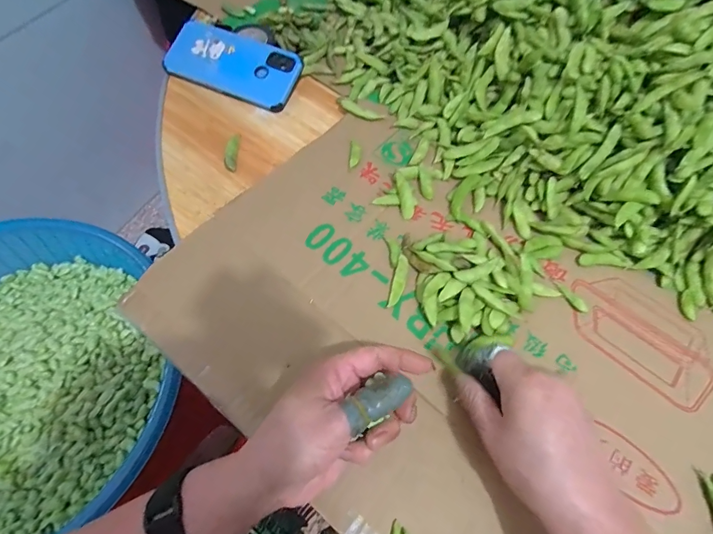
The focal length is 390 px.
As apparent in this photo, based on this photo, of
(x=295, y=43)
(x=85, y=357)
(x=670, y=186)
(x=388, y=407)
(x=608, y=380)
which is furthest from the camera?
(x=295, y=43)

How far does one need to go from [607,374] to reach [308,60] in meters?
0.49

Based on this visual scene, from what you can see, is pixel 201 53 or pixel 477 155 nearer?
pixel 477 155

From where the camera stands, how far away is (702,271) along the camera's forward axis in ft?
1.25

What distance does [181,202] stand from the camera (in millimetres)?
391

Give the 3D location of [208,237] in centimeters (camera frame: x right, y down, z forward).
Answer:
(-14.2, -2.9, 36.8)

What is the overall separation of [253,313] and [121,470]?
0.768 ft

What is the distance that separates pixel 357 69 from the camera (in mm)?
498

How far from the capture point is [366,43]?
51.1 cm

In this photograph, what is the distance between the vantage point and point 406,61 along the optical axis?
1.541ft

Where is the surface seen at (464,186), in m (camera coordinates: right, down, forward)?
(0.115, -0.086, 0.410)

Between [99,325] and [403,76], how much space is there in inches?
18.95

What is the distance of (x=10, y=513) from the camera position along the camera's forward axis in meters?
0.43

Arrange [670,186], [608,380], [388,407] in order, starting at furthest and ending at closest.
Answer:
[670,186] > [608,380] > [388,407]

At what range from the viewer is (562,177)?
15.73 inches

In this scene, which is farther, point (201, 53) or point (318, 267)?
point (201, 53)

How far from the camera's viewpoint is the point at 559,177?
0.40 meters

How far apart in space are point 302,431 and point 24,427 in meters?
0.38

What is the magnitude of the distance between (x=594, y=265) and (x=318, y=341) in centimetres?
28.8

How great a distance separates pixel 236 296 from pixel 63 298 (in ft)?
1.07

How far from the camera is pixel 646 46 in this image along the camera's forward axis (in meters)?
0.36

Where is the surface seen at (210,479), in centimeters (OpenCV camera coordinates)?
(-9.4, 13.8, 24.9)

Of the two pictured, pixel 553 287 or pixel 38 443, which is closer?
pixel 553 287
